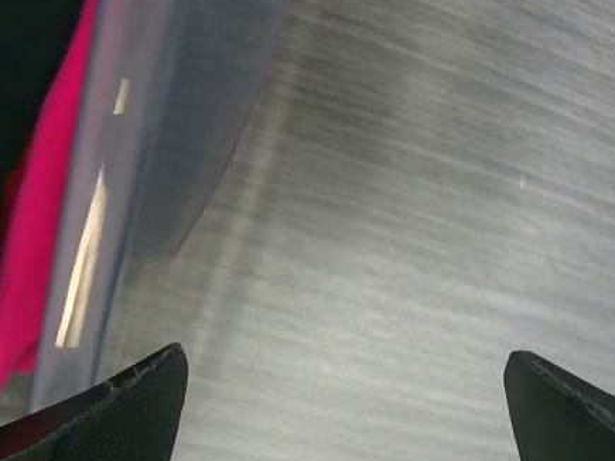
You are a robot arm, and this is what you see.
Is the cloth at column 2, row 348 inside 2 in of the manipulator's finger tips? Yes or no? No
